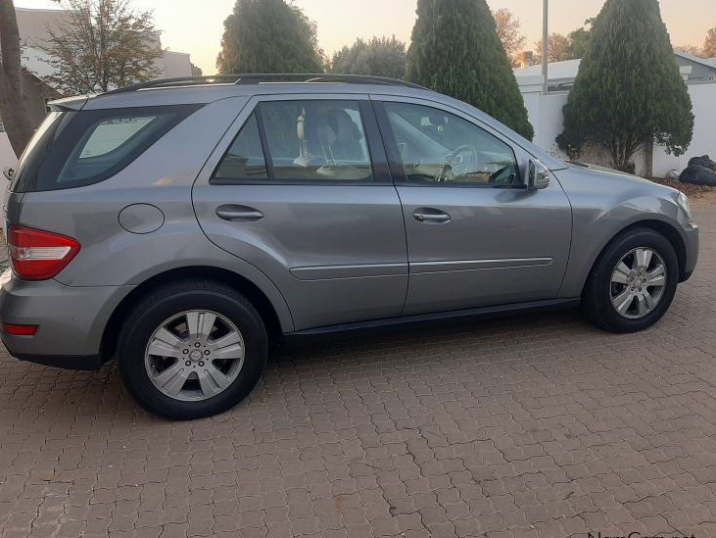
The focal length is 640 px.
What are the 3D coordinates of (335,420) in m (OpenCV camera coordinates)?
(-0.13, 0.84, 3.58)

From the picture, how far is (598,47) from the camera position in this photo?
40.4 feet

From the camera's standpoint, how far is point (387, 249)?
3.81 metres

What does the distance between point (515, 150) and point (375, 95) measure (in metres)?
0.99

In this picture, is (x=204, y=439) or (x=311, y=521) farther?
(x=204, y=439)

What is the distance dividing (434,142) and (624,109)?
30.7ft

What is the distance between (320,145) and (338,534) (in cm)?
212

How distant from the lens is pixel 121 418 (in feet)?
12.0

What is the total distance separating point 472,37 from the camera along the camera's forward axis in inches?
431

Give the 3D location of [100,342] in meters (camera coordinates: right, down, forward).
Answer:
(-1.35, 0.38, 3.36)

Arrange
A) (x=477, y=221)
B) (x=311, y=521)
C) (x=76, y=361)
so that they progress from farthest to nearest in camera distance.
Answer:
(x=477, y=221) → (x=76, y=361) → (x=311, y=521)

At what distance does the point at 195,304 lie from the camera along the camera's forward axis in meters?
3.40

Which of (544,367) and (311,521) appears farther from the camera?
(544,367)

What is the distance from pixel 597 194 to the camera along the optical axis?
4335 millimetres

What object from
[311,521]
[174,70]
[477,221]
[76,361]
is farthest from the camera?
[174,70]

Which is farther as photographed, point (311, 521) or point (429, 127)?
point (429, 127)

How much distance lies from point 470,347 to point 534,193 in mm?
1150

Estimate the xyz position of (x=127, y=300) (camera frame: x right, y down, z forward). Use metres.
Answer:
(-1.22, 0.17, 3.40)

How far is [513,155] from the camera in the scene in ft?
13.7

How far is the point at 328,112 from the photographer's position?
3797 mm

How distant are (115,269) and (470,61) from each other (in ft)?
29.9

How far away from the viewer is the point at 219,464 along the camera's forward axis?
10.4 feet

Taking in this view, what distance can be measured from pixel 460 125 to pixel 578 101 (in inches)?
367
